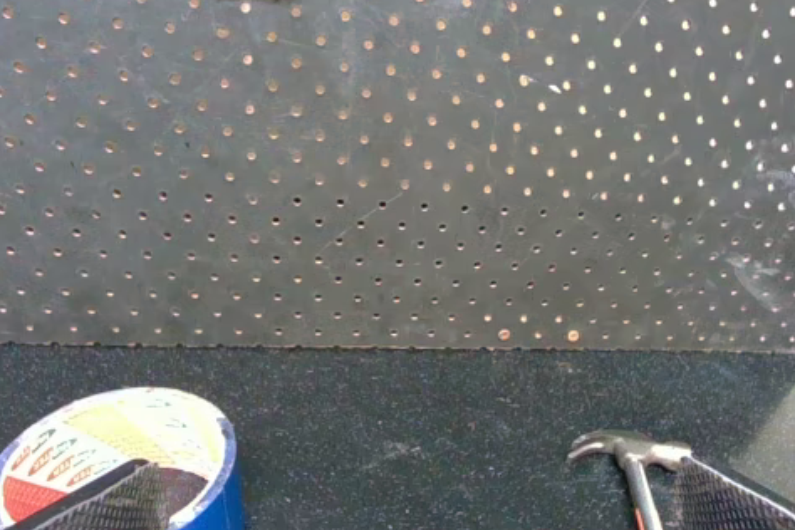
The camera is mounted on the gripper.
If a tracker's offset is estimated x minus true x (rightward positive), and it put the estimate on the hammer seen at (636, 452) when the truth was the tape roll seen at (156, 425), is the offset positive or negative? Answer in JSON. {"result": "positive"}
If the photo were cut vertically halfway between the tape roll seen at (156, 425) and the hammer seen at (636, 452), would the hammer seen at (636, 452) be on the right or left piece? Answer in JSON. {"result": "right"}
